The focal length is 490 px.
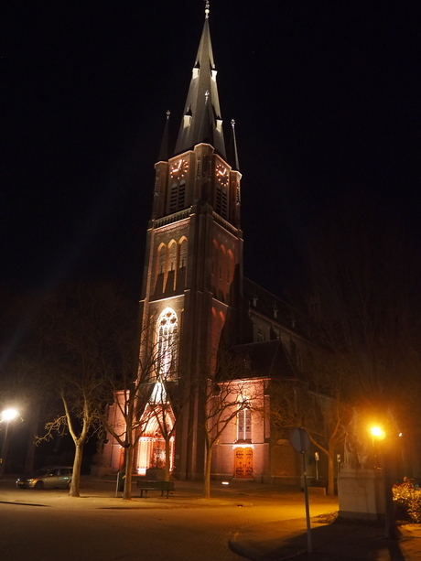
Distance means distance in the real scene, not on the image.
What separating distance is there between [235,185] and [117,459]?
34.0 metres

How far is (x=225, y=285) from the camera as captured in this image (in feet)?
171

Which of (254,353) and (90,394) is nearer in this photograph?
(90,394)

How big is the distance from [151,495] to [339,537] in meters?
16.8

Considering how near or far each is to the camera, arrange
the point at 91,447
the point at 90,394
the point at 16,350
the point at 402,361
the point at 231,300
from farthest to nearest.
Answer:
1. the point at 91,447
2. the point at 231,300
3. the point at 16,350
4. the point at 90,394
5. the point at 402,361

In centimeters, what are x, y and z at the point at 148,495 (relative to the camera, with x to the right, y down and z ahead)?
(-350, 1218, 2756)

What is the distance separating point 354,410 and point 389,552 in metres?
6.58

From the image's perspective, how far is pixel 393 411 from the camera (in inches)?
768

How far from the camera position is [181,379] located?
136 ft

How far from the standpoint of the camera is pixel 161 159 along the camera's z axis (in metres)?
59.2

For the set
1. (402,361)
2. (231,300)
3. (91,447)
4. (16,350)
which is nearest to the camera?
(402,361)

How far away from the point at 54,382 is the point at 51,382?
57 centimetres

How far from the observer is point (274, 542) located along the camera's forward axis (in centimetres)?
1242

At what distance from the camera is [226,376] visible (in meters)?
36.9

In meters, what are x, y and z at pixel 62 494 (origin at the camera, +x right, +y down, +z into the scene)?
(-8.09, 11.72, 26.64)

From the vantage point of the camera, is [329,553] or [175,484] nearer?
[329,553]

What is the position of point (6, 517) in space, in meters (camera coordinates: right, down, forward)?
(-6.63, 7.72, 15.85)

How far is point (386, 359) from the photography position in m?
14.2

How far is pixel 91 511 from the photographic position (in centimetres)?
1894

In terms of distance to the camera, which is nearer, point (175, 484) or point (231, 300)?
point (175, 484)

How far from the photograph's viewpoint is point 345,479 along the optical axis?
652 inches

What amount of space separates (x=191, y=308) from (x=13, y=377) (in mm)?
17633

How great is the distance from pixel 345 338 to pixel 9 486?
26686 mm
